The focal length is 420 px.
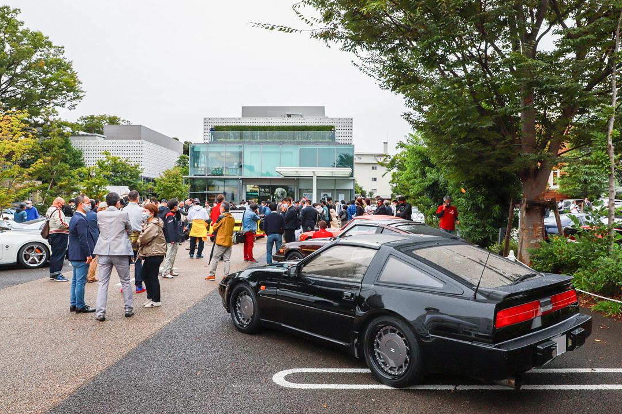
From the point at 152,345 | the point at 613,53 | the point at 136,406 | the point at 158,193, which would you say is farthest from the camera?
the point at 158,193

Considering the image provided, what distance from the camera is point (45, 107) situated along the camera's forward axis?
121 ft

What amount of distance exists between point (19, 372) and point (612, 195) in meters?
8.77

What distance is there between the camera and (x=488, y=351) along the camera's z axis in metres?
3.21

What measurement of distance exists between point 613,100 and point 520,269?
502cm

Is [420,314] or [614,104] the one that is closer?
[420,314]

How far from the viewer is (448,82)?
8098 mm

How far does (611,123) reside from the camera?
7243 mm

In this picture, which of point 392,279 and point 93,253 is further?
point 93,253

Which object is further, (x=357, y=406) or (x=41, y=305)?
(x=41, y=305)

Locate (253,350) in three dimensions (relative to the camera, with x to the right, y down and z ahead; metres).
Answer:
(-0.66, 1.64, 4.71)

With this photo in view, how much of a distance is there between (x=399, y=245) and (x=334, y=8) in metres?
6.47

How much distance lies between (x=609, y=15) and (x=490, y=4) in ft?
7.11

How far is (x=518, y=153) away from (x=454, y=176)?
61.4 inches

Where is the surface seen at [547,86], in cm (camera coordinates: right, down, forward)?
(412, -210, 738)

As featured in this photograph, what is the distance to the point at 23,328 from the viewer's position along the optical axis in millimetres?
5454

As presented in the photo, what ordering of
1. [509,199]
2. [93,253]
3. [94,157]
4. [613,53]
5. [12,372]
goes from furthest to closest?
[94,157], [509,199], [613,53], [93,253], [12,372]

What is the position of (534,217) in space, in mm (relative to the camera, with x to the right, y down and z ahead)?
(4832, 233, 9151)

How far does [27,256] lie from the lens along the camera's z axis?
34.4 feet

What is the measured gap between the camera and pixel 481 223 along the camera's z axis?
13497 mm

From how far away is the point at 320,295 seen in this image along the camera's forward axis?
4411 millimetres

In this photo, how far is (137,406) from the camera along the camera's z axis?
11.0ft

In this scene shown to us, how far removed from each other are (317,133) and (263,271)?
38.8m
